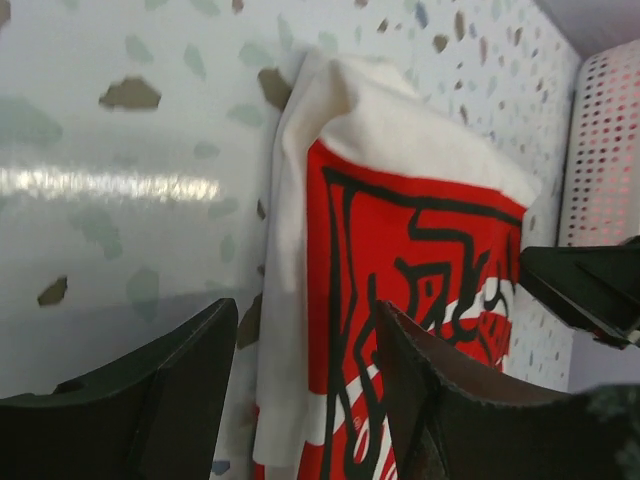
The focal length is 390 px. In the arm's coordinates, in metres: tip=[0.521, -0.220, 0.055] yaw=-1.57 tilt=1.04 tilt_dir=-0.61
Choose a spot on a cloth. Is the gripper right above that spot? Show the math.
Cloth: pixel (398, 207)
Going straight down, the gripper lands at: (270, 299)
Error right in the image: about 0.065 m
Error up in the image: about 0.039 m
Image right, in the arm's axes = (cos(yaw), sin(yaw)) = (cos(-1.57), sin(-1.57)) = (0.001, -1.000)
Image up, in the arm's axes = (-sin(yaw), cos(yaw)) = (1.000, 0.001)
Move = error right * image right + error up * image up = 0.065 * (0.001, -1.000) + 0.039 * (1.000, 0.001) = (0.039, -0.065) m
Target = tip + move = (0.521, -0.220) + (0.039, -0.065) = (0.560, -0.285) m
Distance to move = sqrt(0.039^2 + (-0.065)^2) = 0.076 m
Lined up (within 0.02 m)? 0.076 >= 0.02, so no
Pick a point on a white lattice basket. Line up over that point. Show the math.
White lattice basket: pixel (601, 202)
Going straight down, the gripper lands at: (270, 299)
Error right in the image: about 0.439 m
Error up in the image: about 0.055 m
Image right, in the arm's axes = (cos(yaw), sin(yaw)) = (cos(-1.57), sin(-1.57)) = (0.001, -1.000)
Image up, in the arm's axes = (-sin(yaw), cos(yaw)) = (1.000, 0.001)
Move = error right * image right + error up * image up = 0.439 * (0.001, -1.000) + 0.055 * (1.000, 0.001) = (0.055, -0.439) m
Target = tip + move = (0.521, -0.220) + (0.055, -0.439) = (0.576, -0.659) m
Distance to move = sqrt(0.055^2 + (-0.439)^2) = 0.442 m
Lined up before the move (within 0.02 m)? 0.442 >= 0.02, so no
